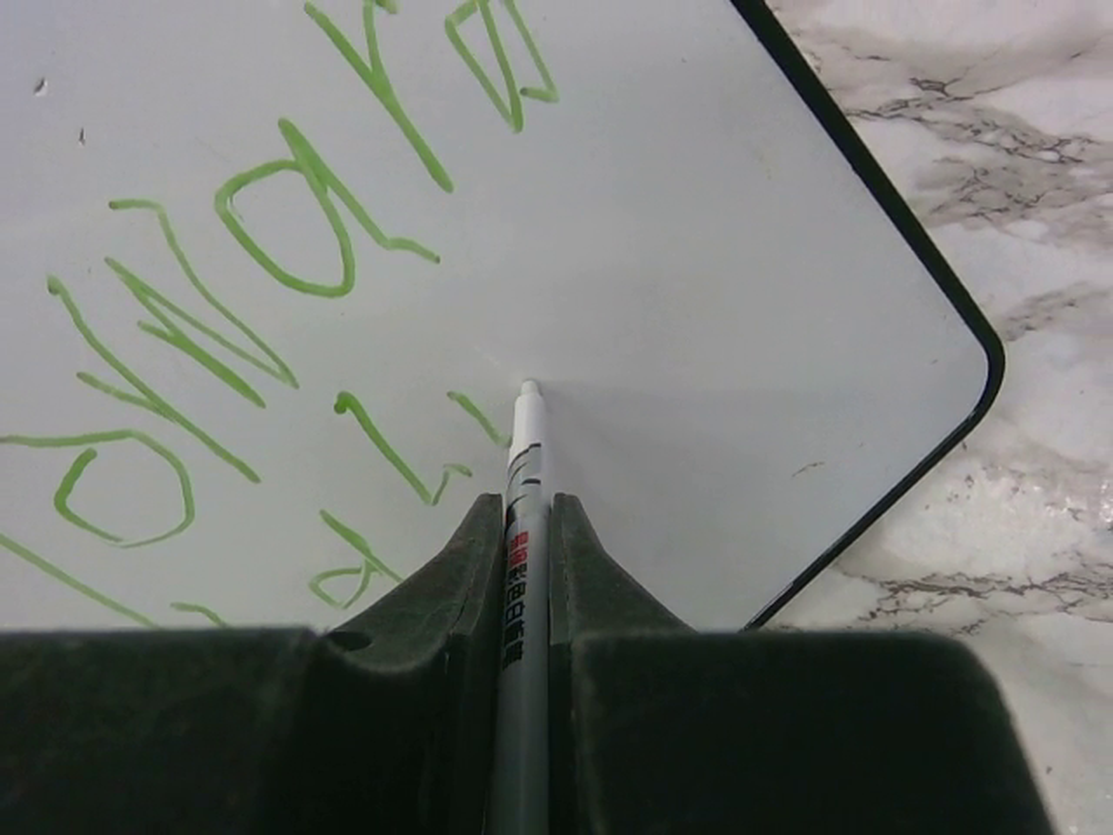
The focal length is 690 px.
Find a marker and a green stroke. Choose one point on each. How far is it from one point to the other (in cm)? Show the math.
Marker: pixel (531, 494), depth ≈ 14.0 cm
Green stroke: pixel (306, 164), depth ≈ 15.4 cm
Gap across the image ≈ 9.0 cm
Depth gap = 15.4 - 14.0 = 1.4 cm
Total distance = √(gap across the image² + depth gap²) = √(9.0² + 1.4²) = 9.1 cm
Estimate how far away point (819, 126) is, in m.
0.182
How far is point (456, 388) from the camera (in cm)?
18.8
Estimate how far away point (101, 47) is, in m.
0.134
